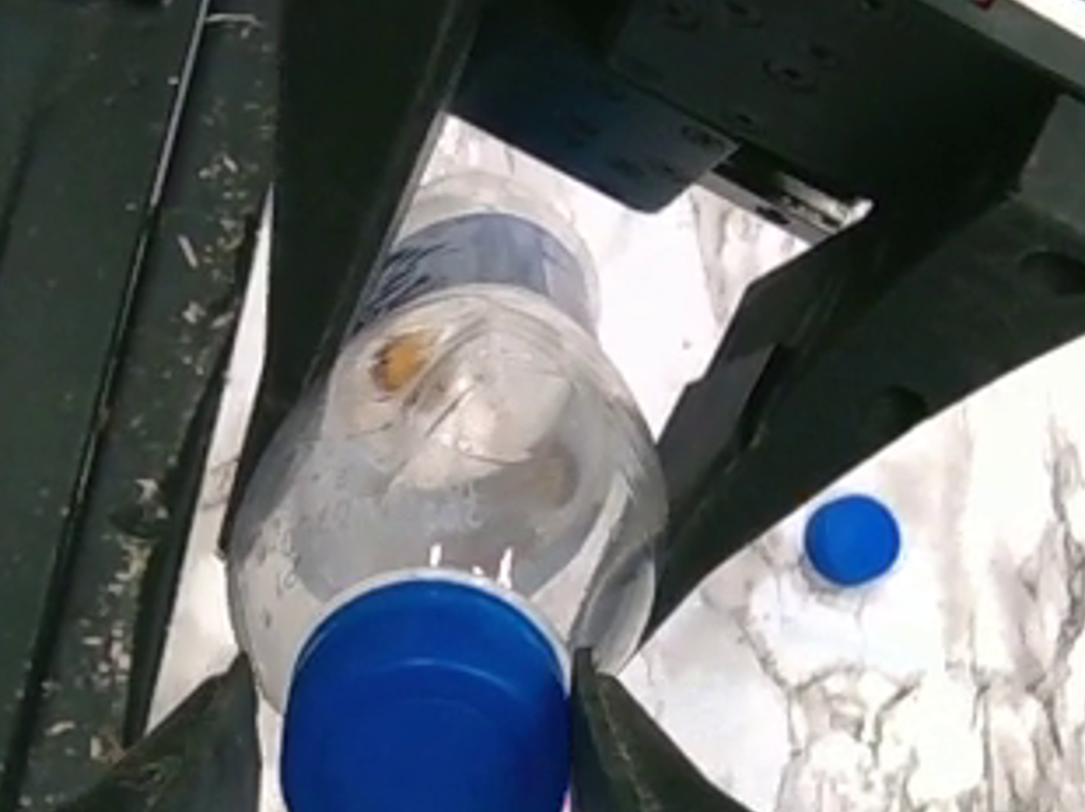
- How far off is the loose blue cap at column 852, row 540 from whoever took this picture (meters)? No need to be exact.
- about 0.46 meters
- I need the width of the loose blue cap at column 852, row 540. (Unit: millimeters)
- about 33 millimeters
